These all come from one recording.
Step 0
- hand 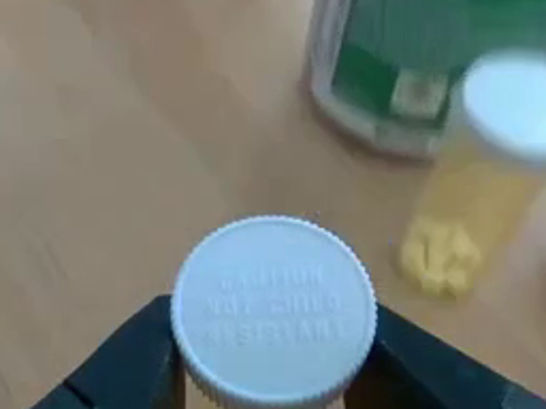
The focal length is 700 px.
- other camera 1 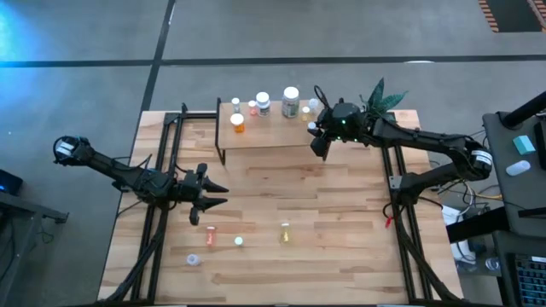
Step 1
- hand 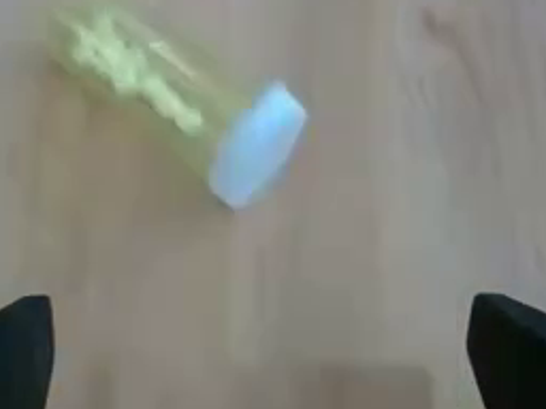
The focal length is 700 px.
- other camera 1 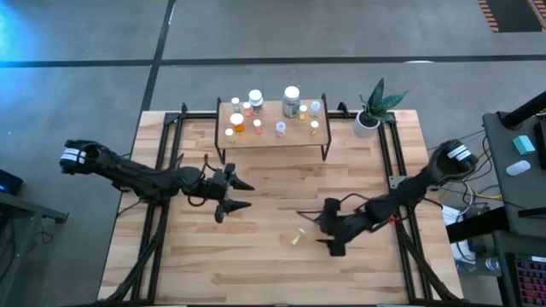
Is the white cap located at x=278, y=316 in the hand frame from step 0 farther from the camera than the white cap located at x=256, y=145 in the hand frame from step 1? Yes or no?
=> no
